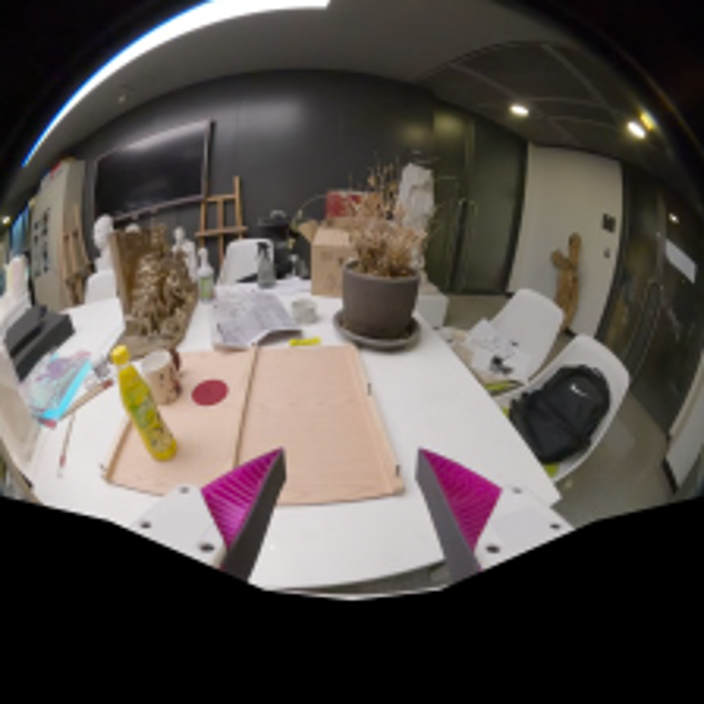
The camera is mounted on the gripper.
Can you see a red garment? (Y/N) N
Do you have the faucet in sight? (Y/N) N
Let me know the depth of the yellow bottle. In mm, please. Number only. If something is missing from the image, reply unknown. 337
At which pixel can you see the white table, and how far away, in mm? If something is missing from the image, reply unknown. x=378, y=529, 347 mm
